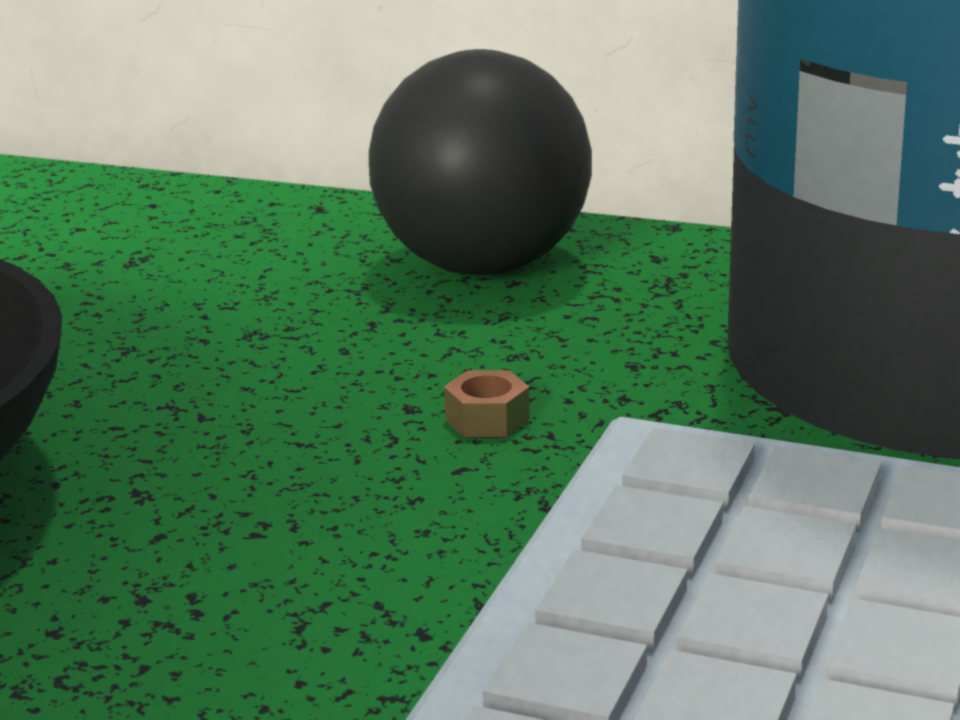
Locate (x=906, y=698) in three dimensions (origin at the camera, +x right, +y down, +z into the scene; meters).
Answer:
(0.051, 0.040, 0.226)

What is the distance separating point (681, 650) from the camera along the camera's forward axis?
0.788 ft

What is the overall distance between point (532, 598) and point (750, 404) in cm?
9.4

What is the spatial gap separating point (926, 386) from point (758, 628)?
85 millimetres

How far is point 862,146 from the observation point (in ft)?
0.986

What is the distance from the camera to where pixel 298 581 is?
0.286 meters

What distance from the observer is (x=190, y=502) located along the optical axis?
308 mm

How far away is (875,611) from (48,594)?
123 millimetres

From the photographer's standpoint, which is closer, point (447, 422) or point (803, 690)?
point (803, 690)

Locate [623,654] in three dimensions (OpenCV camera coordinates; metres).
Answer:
(0.018, 0.037, 0.236)

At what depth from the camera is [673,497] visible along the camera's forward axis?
0.891 ft

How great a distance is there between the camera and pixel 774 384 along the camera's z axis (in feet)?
1.092

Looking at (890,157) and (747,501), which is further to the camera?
(890,157)

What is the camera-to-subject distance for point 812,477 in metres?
0.276

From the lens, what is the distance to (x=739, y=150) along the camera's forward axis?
0.332 metres

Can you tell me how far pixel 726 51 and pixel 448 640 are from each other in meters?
0.525
